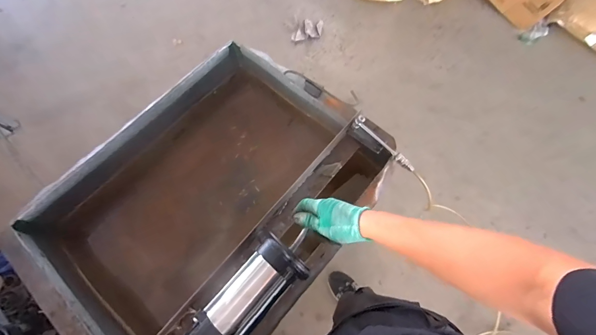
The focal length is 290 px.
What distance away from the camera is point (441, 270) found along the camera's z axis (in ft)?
1.328

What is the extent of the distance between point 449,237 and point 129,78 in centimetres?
174.2

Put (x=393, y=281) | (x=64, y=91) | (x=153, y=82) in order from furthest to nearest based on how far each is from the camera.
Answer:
(x=153, y=82)
(x=64, y=91)
(x=393, y=281)

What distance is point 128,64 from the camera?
1.595 metres

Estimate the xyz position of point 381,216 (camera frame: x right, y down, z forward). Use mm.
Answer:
(129, 76, 453)

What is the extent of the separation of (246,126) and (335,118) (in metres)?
0.304

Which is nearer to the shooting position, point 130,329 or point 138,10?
point 130,329

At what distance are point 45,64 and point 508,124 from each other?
273.1 centimetres

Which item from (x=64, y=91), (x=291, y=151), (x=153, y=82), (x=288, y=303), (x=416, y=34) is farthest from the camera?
(x=416, y=34)

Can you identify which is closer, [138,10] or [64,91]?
[64,91]

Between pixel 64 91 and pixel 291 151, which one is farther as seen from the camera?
pixel 64 91

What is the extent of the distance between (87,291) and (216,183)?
383mm

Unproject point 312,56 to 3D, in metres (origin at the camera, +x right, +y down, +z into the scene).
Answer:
(0.083, -0.659, 1.733)

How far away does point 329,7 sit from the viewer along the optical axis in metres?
1.848

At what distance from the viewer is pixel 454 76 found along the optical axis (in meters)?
1.721

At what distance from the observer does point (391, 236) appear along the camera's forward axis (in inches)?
17.44

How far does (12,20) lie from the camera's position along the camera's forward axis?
178.5 centimetres

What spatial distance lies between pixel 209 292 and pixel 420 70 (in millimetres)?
1666

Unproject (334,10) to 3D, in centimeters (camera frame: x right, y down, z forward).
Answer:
(23.1, -99.1, 184.2)

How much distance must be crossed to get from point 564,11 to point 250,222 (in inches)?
83.73

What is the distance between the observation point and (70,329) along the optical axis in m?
0.567

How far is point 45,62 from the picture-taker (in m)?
1.770

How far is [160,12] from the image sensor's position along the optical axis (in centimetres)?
178.2
